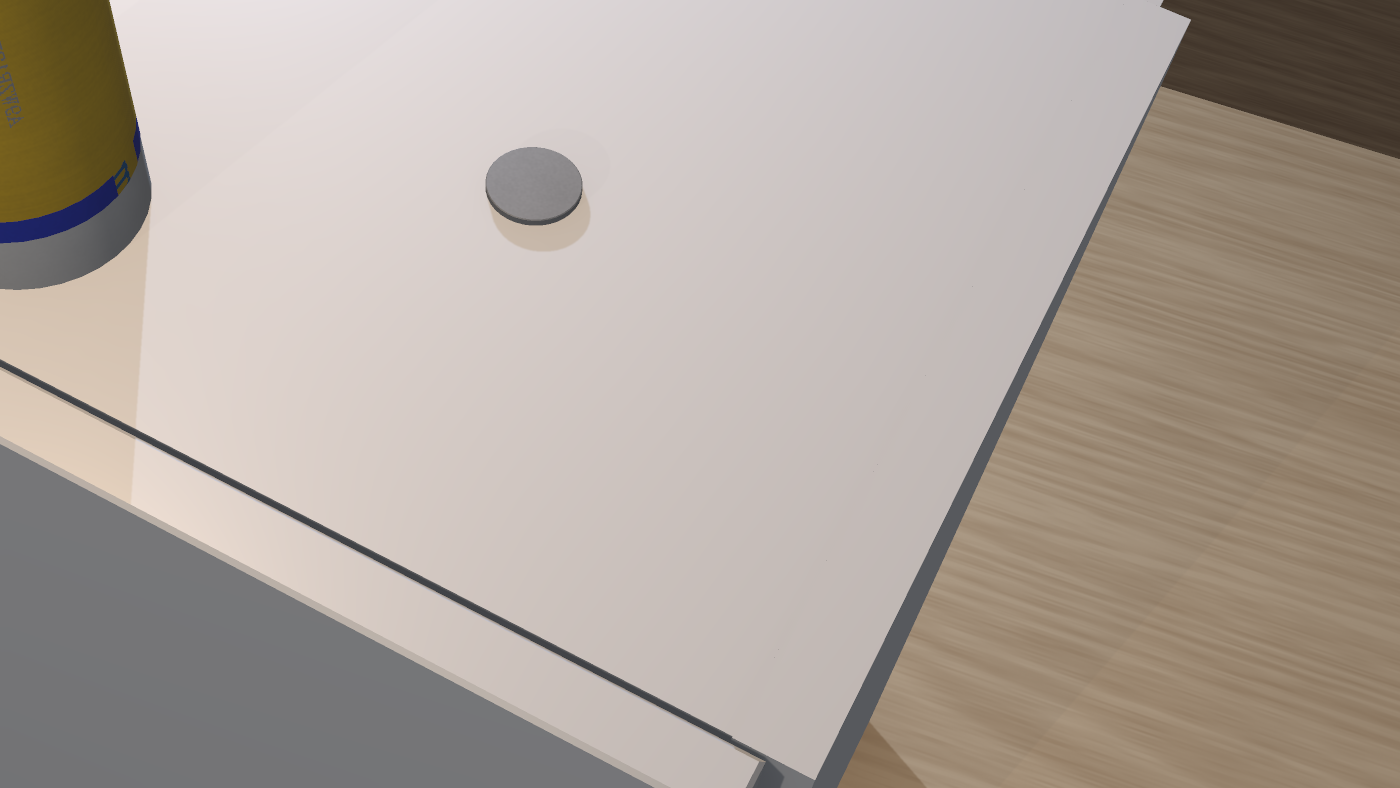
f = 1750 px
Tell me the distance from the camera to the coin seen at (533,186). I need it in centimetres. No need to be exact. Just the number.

38

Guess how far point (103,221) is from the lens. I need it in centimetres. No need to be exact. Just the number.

35

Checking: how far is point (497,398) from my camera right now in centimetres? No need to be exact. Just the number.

35

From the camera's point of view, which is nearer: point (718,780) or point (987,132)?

point (718,780)

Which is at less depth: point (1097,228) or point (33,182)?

point (33,182)

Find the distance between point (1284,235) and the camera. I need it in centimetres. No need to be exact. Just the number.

98

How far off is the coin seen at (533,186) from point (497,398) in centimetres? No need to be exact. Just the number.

5

